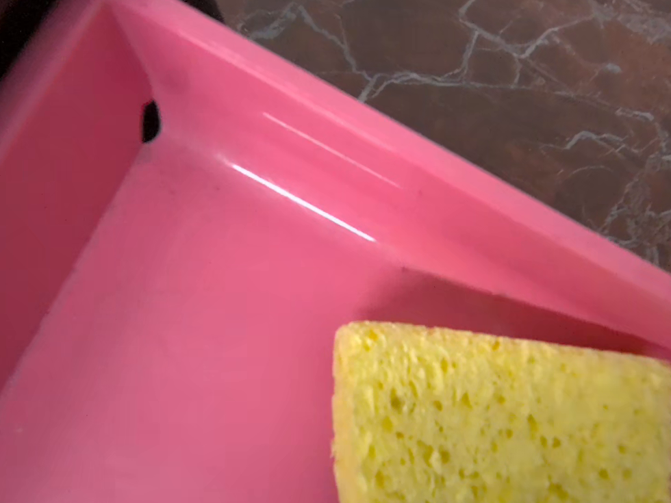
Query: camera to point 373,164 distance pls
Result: About 0.103 meters
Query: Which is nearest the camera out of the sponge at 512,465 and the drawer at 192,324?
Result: The sponge
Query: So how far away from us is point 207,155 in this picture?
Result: About 0.134 meters
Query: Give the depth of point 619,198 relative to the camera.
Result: About 0.215 meters
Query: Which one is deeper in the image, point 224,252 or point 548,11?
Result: Point 548,11
